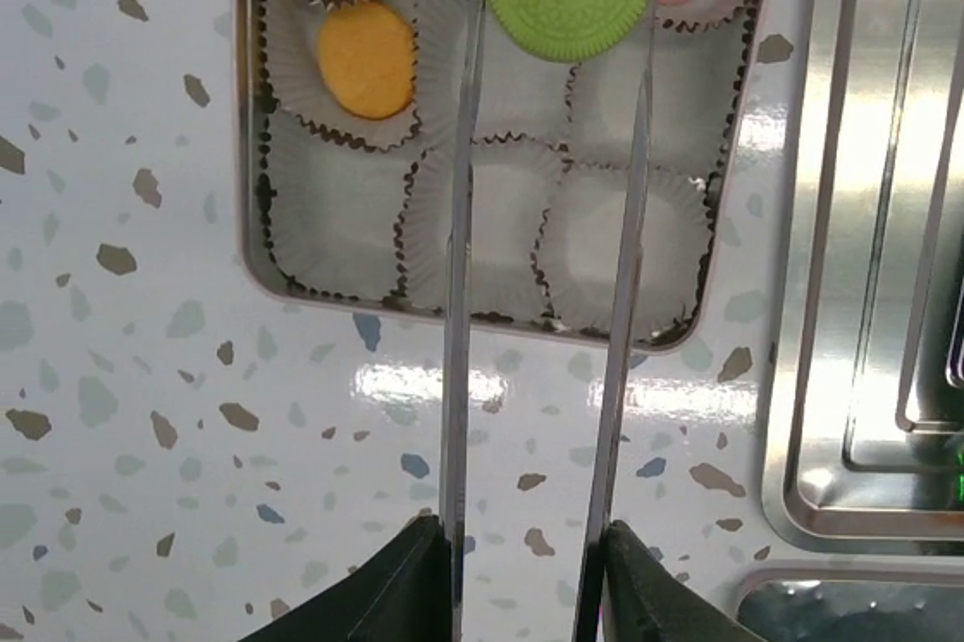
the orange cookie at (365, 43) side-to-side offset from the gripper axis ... Left 2.7 inches
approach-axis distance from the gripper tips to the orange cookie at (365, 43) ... 8.2 inches
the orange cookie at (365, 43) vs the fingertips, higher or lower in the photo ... Higher
